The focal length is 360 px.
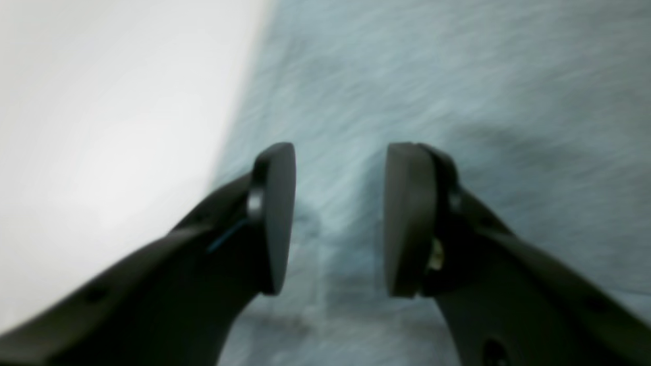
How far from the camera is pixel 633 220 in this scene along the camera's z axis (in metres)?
0.23

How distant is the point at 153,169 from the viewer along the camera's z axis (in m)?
0.21

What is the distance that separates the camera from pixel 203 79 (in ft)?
0.69

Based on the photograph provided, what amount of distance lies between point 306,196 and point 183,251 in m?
0.14

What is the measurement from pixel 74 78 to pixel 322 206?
0.505 feet

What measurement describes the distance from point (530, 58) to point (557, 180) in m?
0.08

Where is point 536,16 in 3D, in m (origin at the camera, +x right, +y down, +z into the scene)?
(0.143, -0.112, 0.228)

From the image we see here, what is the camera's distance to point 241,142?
0.700 feet

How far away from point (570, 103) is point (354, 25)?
15.5 cm

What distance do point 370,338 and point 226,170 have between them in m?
0.13

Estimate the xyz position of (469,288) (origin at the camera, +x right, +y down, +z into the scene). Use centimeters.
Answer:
(3.4, 2.5, 8.3)

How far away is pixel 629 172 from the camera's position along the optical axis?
0.760 ft

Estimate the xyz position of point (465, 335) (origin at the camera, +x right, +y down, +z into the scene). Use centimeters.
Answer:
(3.4, 3.7, 8.5)

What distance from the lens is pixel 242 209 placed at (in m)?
0.09

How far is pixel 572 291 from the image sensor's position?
0.06 meters

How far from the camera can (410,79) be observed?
222mm

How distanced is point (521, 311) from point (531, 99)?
208 mm

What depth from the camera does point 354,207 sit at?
0.22 m
